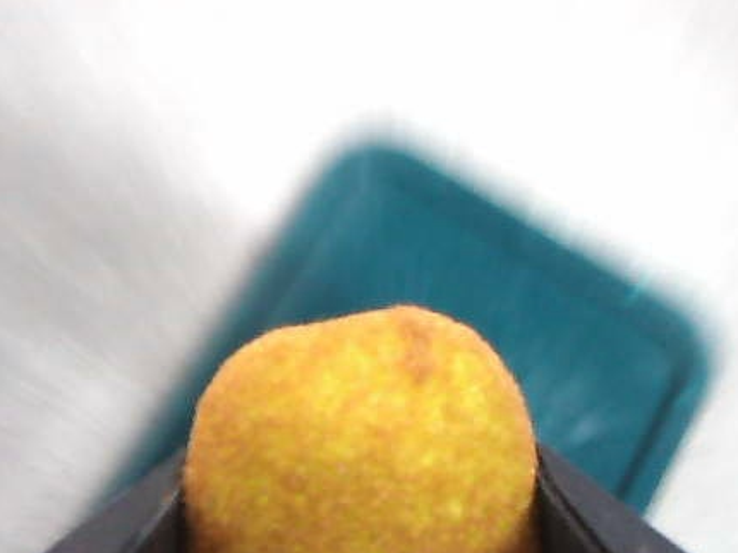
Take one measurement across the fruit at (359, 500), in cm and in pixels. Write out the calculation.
Real size ≈ 4.6 cm
Edges: (186, 500), (532, 500)
Size in pixels = 532 - 186 = 346 px
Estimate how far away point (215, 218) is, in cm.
30.7
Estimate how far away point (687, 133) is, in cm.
32.2
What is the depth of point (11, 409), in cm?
28.4
